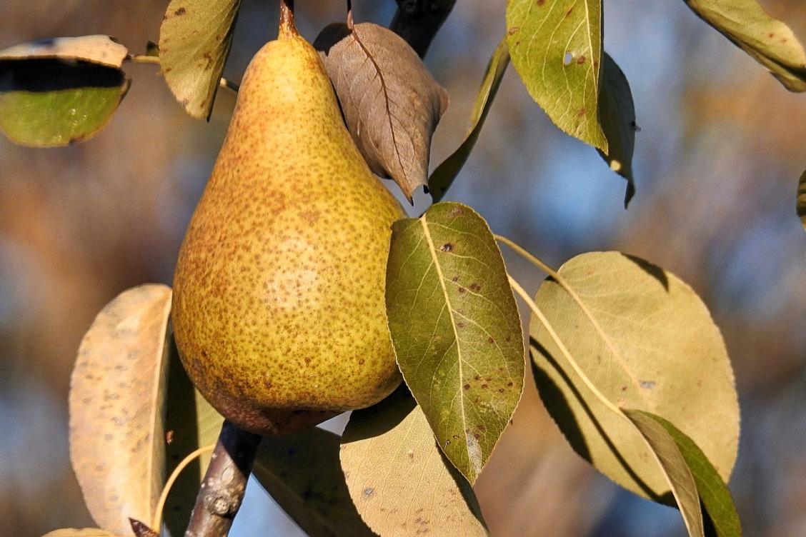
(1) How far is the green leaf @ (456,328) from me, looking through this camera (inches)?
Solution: Approx. 11.7 inches
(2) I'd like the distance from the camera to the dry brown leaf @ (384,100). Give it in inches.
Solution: Approx. 13.0 inches
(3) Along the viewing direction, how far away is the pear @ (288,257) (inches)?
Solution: Approx. 11.7 inches
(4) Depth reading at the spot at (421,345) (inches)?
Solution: Approx. 11.4 inches
